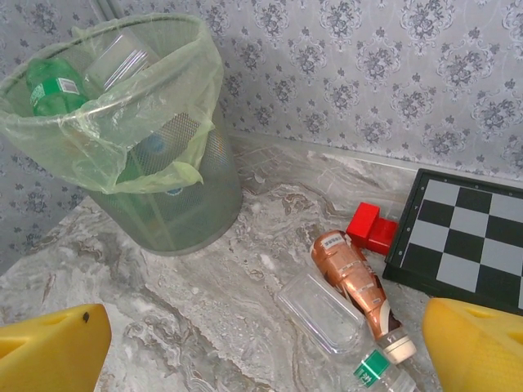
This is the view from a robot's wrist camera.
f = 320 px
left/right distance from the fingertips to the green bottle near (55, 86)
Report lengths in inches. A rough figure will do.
left: 9 in
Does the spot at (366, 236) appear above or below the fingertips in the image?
above
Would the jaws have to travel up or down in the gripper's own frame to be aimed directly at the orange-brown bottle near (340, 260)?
down
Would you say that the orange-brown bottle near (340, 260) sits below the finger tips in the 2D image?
no
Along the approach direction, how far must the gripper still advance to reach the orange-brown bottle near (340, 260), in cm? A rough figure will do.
25 cm
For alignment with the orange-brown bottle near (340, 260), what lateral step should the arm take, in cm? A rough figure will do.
right: 9 cm
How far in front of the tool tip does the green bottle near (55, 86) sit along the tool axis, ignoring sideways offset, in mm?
318 mm
